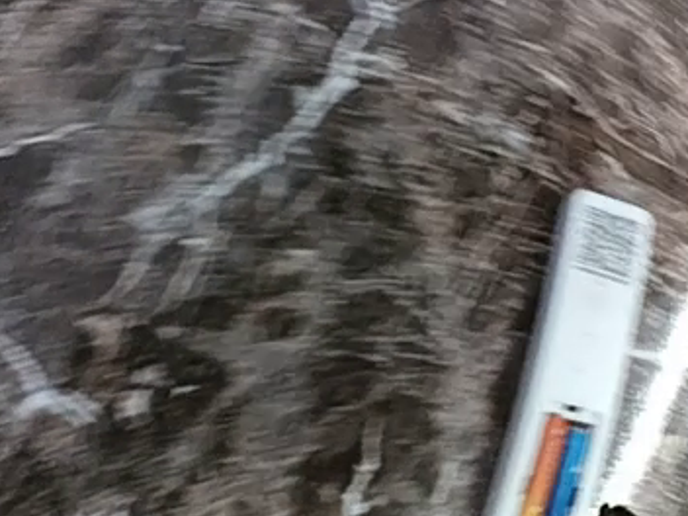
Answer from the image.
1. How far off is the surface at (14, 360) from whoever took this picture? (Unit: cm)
Approximately 26.6 centimeters.
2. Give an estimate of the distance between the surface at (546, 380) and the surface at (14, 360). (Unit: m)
Approximately 0.220 meters.
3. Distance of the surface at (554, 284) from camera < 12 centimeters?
No.
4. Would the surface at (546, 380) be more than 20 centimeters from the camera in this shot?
Yes.
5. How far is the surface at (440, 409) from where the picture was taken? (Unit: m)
Approximately 0.264 meters.
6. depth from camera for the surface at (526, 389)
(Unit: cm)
Approximately 25.0 centimeters.
